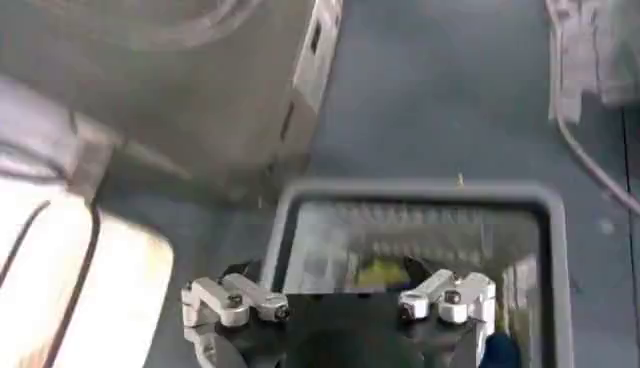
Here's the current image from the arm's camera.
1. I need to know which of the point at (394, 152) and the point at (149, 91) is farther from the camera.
That's the point at (394, 152).
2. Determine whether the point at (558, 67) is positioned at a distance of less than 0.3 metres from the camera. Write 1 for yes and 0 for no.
0
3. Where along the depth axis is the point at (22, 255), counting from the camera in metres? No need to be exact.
Depth: 0.68 metres.
